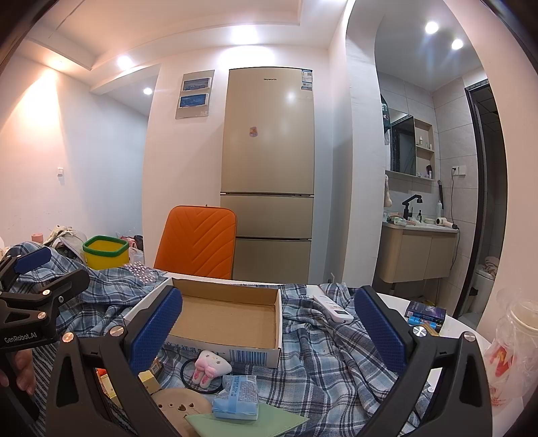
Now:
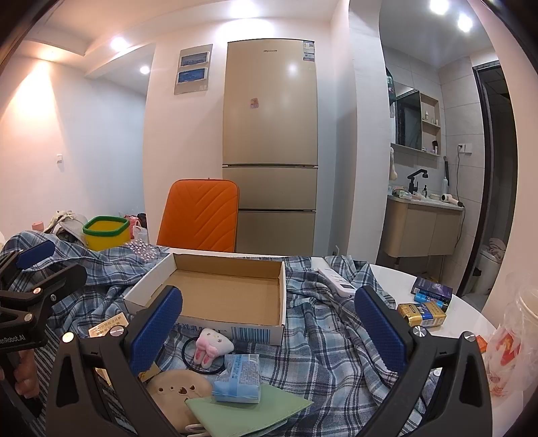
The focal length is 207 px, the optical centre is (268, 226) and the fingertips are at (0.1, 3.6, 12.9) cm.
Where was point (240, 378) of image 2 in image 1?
[239, 395]
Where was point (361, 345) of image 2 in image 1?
[355, 366]
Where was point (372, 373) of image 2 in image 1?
[366, 392]
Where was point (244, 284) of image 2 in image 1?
[241, 310]
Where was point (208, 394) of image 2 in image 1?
[207, 411]
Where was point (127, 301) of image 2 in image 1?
[126, 320]
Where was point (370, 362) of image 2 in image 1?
[364, 382]
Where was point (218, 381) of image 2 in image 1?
[217, 398]
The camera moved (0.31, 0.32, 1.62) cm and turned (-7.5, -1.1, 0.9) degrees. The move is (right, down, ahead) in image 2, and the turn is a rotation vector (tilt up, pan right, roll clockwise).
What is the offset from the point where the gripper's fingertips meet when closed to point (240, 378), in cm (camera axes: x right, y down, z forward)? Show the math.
Match in image 1: (239, 395)
Lens distortion: too large to triangulate
Estimated depth ≈ 14.7 cm
Right of the camera ≈ -2.5 cm
Down from the camera ≈ 13.5 cm
From the fingertips = (right, down, depth) - fingertips = (-2.5, 13.5, 14.7) - (0.1, 3.6, 12.9) = (-2.6, 9.9, 1.8) cm
Between the fingers? no
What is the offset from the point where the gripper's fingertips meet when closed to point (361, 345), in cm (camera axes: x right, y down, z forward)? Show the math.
Match in image 1: (355, 366)
Lens distortion: too large to triangulate
Estimated depth ≈ 21.7 cm
Right of the camera ≈ 12.1 cm
Down from the camera ≈ 15.5 cm
From the fingertips = (right, down, depth) - fingertips = (12.1, 15.5, 21.7) - (0.1, 3.6, 12.9) = (12.0, 11.9, 8.8) cm
Between the fingers? no
